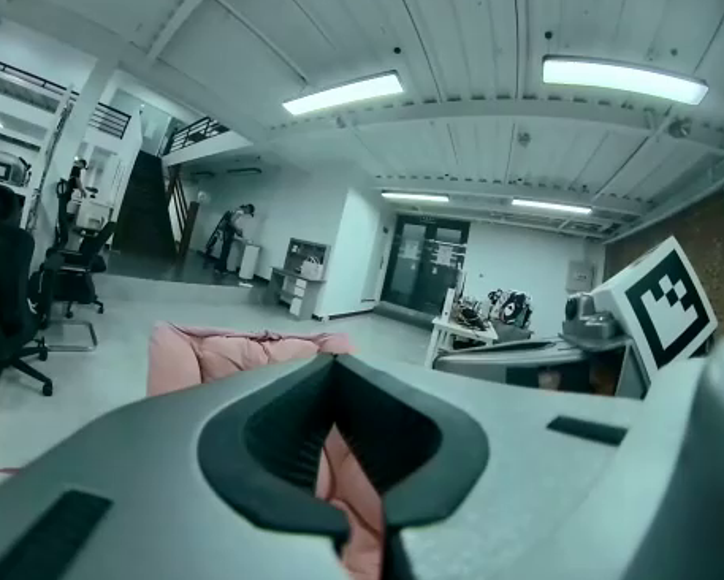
Tell me the distance from the camera to the point at (457, 301).
2.58 m
Quick one: depth of the point at (525, 311)?
2.35 m
Let me know whether the point at (347, 284) is farther from the camera than 8 m.
no
More than 7 m between the camera and the point at (252, 295)?
no
Find the distance between the point at (141, 179) and the camera.
3.04 m
